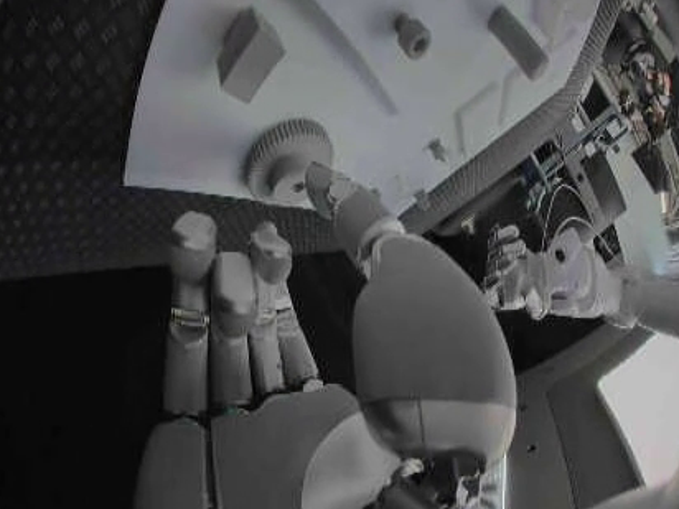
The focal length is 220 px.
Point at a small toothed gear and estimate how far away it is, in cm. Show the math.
Position in the image: (276, 168)
Edge pixels: (260, 198), (315, 124)
Apparent size = sqrt((315 - 260)^2 + (198 - 124)^2) = 92 px
True size ≈ 5.4 cm
Depth = focal length * true size / apparent size = 220 * 5.4 / 92 = 12.9 cm
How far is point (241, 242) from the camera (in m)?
0.225
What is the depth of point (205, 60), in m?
0.070
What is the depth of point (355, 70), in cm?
10.4
